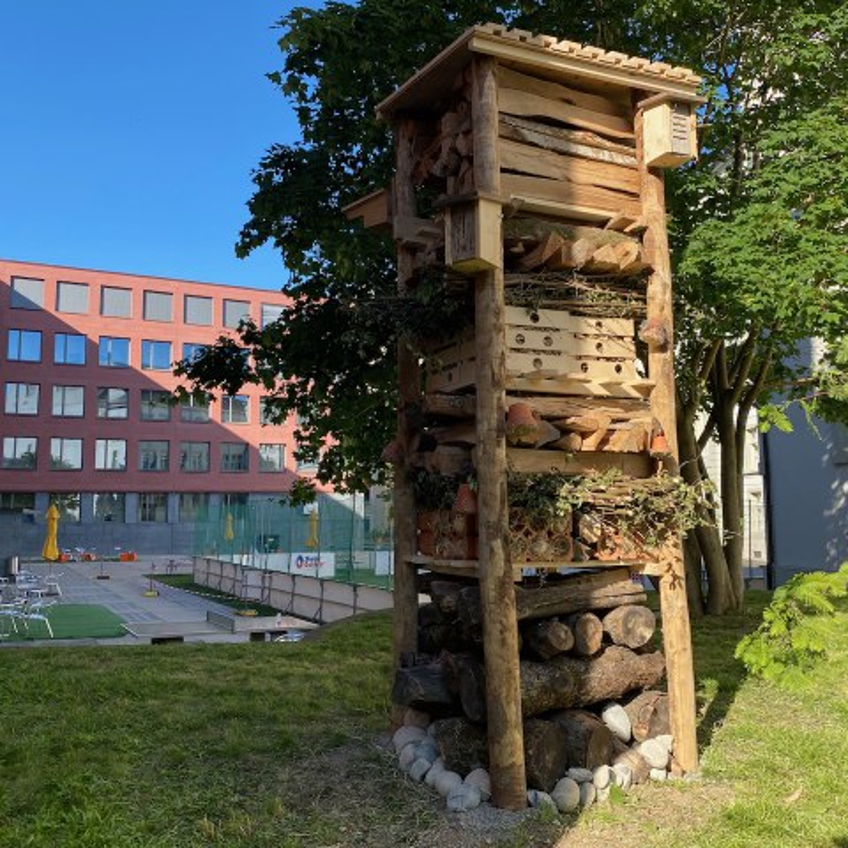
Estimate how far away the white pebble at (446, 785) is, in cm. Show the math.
Endpoints: (436, 790), (457, 773)
Actual size ≈ 17.9 cm
Size in the image = √((457 - 436)² + (790 - 773)²) = 27 px
Focal length ≈ 870 px
Depth = focal length · actual size / size in the image = 870 · 17.9 / 27 = 576.8 cm
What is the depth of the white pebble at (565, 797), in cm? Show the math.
Endpoints: (565, 776), (565, 813)
Actual size ≈ 23.7 cm
Size in the image = 813 - 776 = 37 px
Depth = focal length · actual size / size in the image = 870 · 23.7 / 37 = 557.3 cm
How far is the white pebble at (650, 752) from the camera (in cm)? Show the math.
Endpoints: (635, 749), (669, 749)
Actual size ≈ 24.2 cm
Size in the image = 669 - 635 = 34 px
Depth = focal length · actual size / size in the image = 870 · 24.2 / 34 = 619.2 cm
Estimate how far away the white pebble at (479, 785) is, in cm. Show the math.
Endpoints: (466, 776), (490, 798)
Actual size ≈ 21.6 cm
Size in the image = √((490 - 466)² + (798 - 776)²) = 33 px
Depth = focal length · actual size / size in the image = 870 · 21.6 / 33 = 569.5 cm
